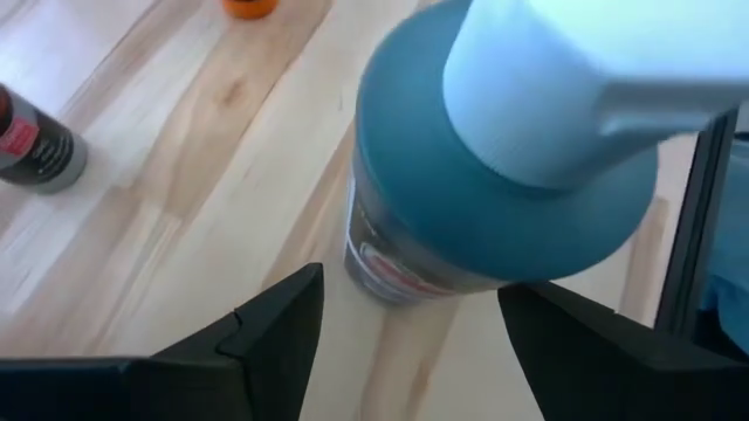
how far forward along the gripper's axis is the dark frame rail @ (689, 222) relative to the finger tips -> Approx. 9.6 centimeters.
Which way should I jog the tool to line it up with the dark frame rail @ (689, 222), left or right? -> Right.
